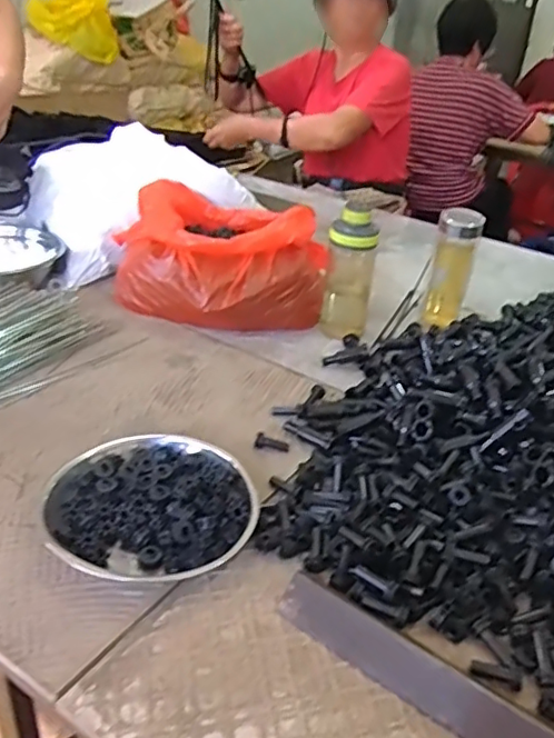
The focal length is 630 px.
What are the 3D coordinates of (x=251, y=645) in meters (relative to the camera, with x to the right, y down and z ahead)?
(-0.018, 0.210, 0.485)

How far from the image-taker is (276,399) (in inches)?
30.86

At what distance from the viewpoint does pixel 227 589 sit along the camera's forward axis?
533mm

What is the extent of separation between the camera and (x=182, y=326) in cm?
92.6

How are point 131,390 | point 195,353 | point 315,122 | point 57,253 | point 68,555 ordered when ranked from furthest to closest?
point 315,122
point 57,253
point 195,353
point 131,390
point 68,555

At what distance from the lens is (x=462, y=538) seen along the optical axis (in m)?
0.561

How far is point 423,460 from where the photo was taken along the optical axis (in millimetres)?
648

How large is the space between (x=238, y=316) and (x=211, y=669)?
0.516m

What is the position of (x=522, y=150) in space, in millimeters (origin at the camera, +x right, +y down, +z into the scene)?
(1063, -947, 2630)

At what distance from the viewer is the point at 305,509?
0.608 m

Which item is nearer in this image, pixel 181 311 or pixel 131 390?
pixel 131 390

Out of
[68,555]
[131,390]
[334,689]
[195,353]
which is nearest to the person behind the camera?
[334,689]

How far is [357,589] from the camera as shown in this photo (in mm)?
518

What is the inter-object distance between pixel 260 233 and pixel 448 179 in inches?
61.09

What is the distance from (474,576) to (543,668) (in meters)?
0.085

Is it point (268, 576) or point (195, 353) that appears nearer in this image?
point (268, 576)

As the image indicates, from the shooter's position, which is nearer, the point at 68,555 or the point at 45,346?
the point at 68,555

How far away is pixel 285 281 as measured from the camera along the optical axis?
2.953 feet

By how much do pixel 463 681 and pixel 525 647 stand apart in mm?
79

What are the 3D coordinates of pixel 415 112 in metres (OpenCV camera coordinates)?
(0.483, -0.891, 2.126)

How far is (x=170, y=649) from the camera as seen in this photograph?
1.575ft

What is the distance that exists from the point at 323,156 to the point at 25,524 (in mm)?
1449

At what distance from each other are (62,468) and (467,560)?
1.273 feet
